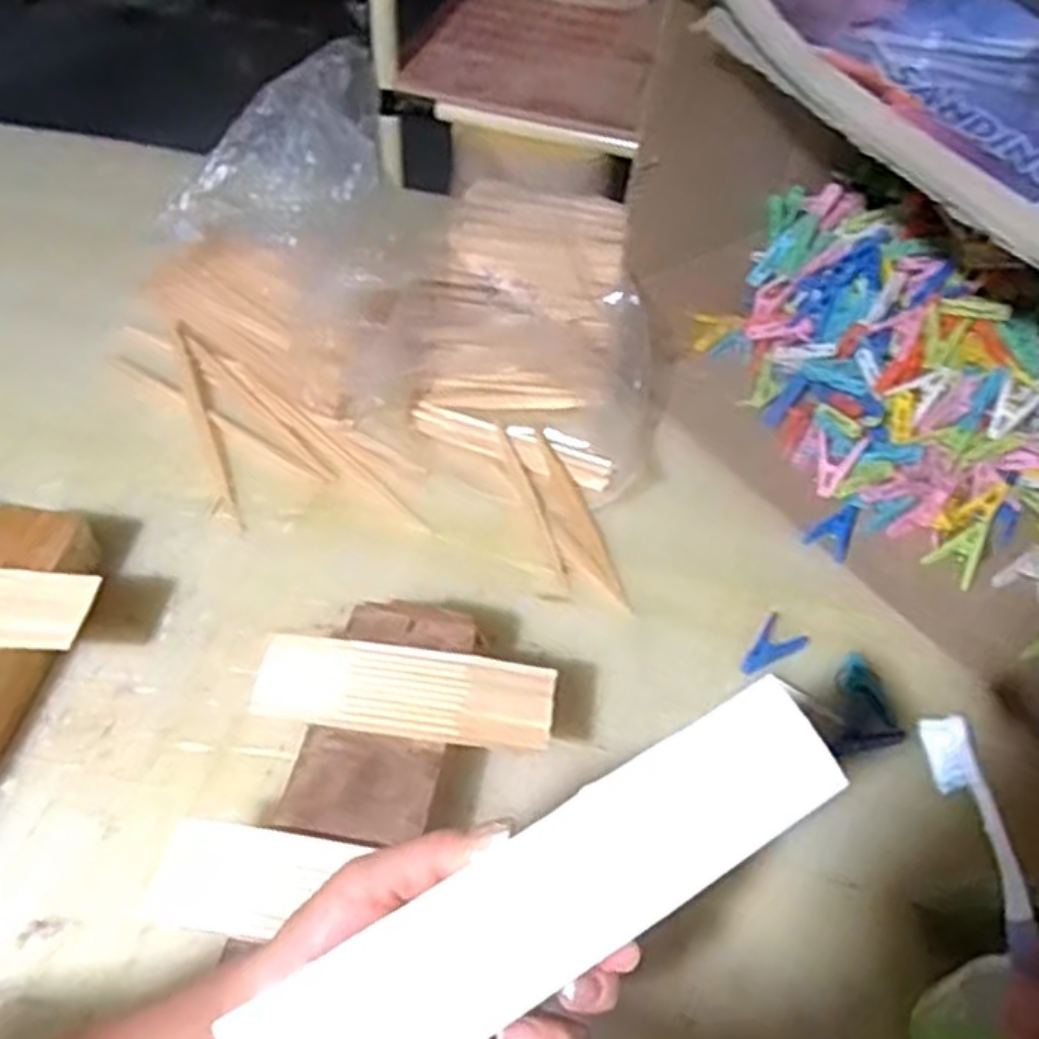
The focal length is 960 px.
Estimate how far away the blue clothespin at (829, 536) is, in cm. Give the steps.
Opposite edges: (858, 505), (829, 553)
Real span ≈ 4.4 cm
Apparent span = √((858 − 829)² + (553 − 505)²) = 56 px
Depth = focal length × real span ÷ apparent span = 960 × 4.4 ÷ 56 = 75.4 cm
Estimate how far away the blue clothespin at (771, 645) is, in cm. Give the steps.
Opposite edges: (779, 619), (739, 667)
Real span ≈ 4.4 cm
Apparent span = √((779 − 739)² + (667 − 619)²) = 62 px
Depth = focal length × real span ÷ apparent span = 960 × 4.4 ÷ 62 = 68.1 cm
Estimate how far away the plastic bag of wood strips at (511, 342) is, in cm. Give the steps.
Opposite edges: (594, 198), (594, 506)
Real span ≈ 26.2 cm
Apparent span = 506 − 198 = 308 px
Depth = focal length × real span ÷ apparent span = 960 × 26.2 ÷ 308 = 81.7 cm
